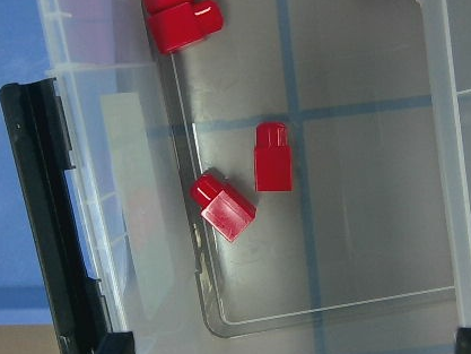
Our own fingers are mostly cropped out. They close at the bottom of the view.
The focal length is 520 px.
What's the distance from my viewpoint to the blocks?
[1] 33.9 inches
[2] 47.6 inches
[3] 24.1 inches
[4] 17.1 inches
=> [4]
Can you confirm the jaws are lined up with the blocks to within 0.4 inches?
[1] Yes
[2] No
=> [2]
